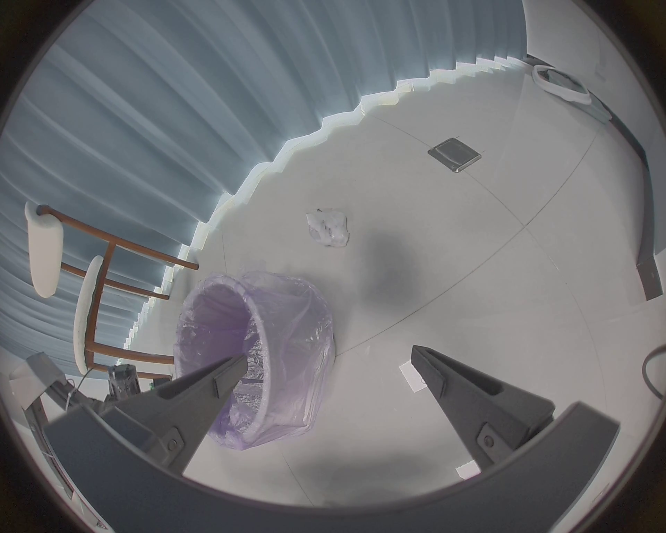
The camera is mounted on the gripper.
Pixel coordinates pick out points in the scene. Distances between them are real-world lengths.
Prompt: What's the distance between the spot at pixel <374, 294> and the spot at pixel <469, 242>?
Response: 9.3 inches

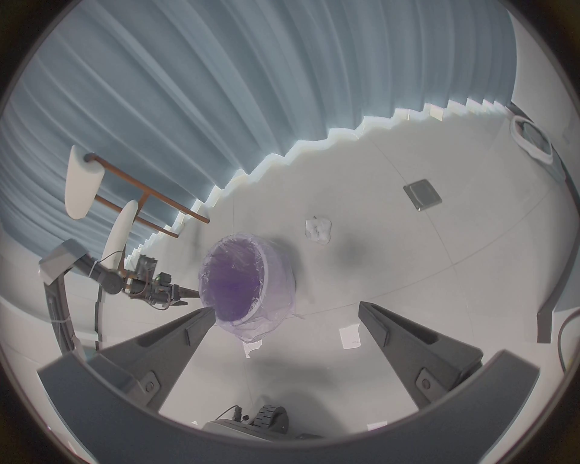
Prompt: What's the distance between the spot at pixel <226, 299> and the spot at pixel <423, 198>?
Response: 29.6 inches

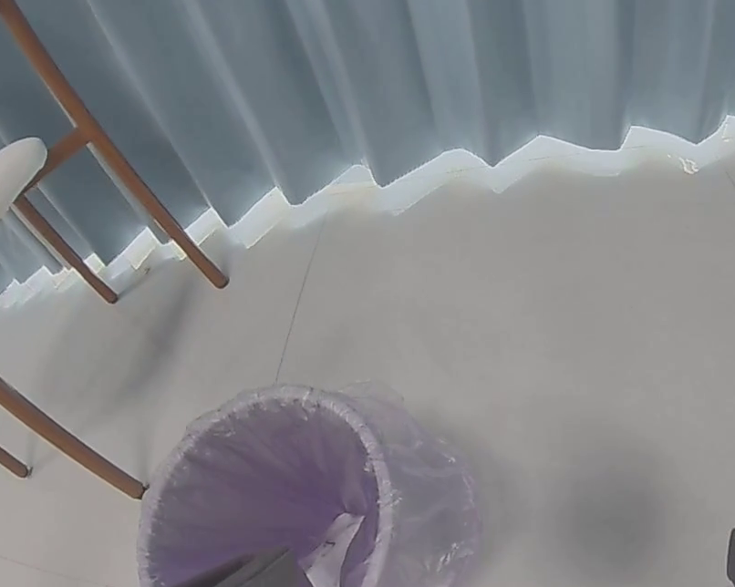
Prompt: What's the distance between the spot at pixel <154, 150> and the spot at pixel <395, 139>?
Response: 20.3 inches

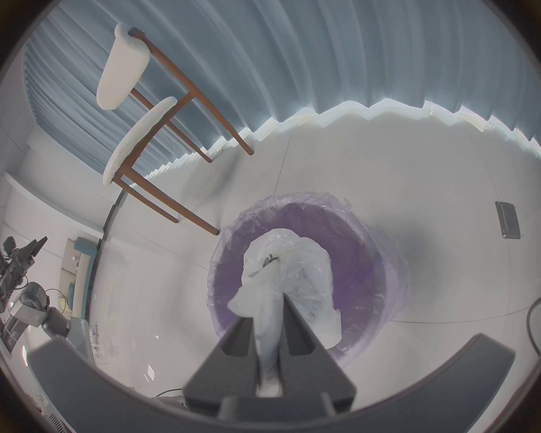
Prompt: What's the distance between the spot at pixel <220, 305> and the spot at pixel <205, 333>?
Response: 15.5 inches

